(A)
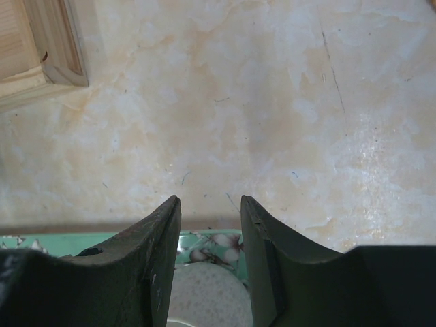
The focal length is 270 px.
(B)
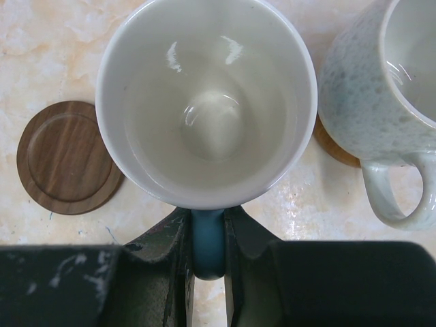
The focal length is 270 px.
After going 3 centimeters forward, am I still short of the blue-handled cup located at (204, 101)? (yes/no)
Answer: yes
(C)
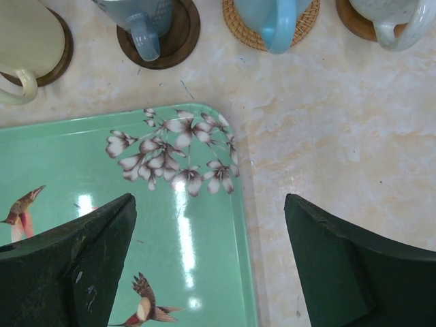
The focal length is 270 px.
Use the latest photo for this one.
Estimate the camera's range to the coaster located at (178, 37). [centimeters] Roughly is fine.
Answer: 28 centimeters
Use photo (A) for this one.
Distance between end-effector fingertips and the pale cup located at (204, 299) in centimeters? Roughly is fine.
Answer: 11 centimeters
